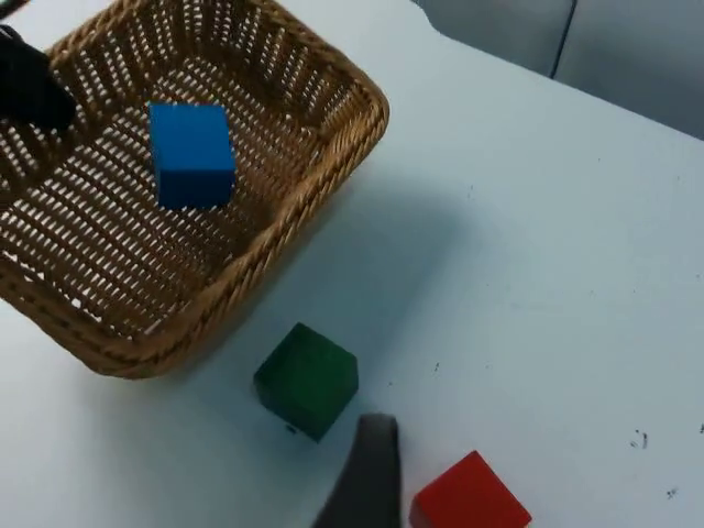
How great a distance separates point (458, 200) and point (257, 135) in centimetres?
17.6

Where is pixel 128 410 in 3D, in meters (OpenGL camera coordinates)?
(-0.155, -0.089, -0.470)

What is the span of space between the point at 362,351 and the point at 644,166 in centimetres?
30.5

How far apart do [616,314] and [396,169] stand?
0.22 meters

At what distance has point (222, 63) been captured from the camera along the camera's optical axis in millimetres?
558

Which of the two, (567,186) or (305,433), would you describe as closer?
(305,433)

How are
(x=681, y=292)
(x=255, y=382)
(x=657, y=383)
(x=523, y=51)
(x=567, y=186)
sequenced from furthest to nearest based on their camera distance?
1. (x=523, y=51)
2. (x=567, y=186)
3. (x=681, y=292)
4. (x=657, y=383)
5. (x=255, y=382)

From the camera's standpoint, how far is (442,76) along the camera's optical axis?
653 millimetres

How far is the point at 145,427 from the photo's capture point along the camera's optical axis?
46.3cm

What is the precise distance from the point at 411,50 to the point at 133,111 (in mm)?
293

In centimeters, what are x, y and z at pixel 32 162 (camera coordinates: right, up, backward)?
(-21.8, 8.3, -46.3)

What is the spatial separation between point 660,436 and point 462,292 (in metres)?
0.17

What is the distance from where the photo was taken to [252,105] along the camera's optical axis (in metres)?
0.56

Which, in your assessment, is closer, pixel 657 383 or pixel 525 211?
pixel 657 383

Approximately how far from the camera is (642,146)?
1.975 ft

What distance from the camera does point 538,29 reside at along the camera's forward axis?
696mm

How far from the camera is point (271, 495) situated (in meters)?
0.44

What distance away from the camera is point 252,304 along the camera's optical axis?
20.28 inches

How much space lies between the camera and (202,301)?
405 mm

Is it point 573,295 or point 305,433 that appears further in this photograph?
point 573,295

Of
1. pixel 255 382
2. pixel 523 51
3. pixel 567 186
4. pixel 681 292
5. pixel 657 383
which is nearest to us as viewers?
pixel 255 382

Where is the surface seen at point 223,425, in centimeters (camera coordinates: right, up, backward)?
(-8.7, -9.8, -46.3)

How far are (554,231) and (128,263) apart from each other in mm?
334
